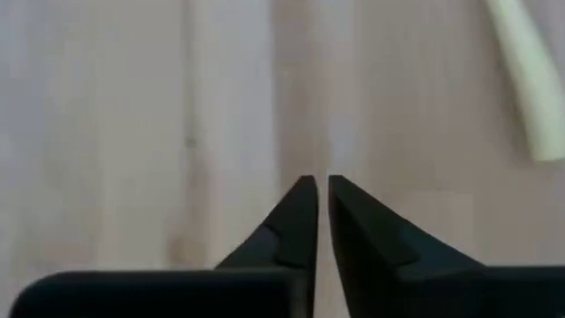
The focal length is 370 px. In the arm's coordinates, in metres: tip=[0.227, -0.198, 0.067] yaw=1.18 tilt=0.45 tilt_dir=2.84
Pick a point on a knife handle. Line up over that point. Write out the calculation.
Knife handle: at (527, 85)
Spot straight below the gripper: (311, 176)
Error right in the picture ≈ 0.106 m
Error up in the picture ≈ 0.044 m
Picture right, in the arm's axes = (cos(yaw), sin(yaw)) = (cos(1.18), sin(1.18)) = (0.381, 0.925)
Picture up, in the arm's axes = (-sin(yaw), cos(yaw)) = (-0.925, 0.381)
Move = error right · picture right + error up · picture up = 0.106 · (0.381, 0.925) + 0.044 · (-0.925, 0.381) = (0.000, 0.115) m
Target = tip + move = (0.227, -0.198) + (0.000, 0.115) = (0.227, -0.083) m
Distance to move = √(0.000² + 0.115²) = 0.115 m
Lined up already (within 0.02 m)? 0.115 ≥ 0.02, so no
